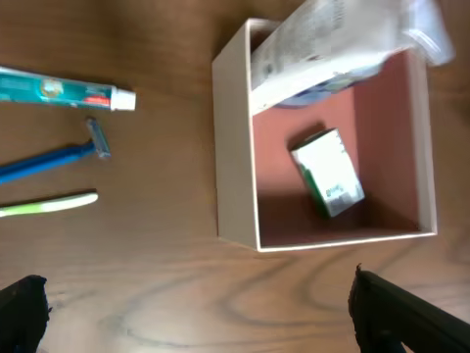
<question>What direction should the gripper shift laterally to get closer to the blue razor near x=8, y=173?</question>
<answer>left</answer>
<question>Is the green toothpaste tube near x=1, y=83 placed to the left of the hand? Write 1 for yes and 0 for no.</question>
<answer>1</answer>
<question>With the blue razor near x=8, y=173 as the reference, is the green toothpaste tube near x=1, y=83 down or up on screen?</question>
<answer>up</answer>
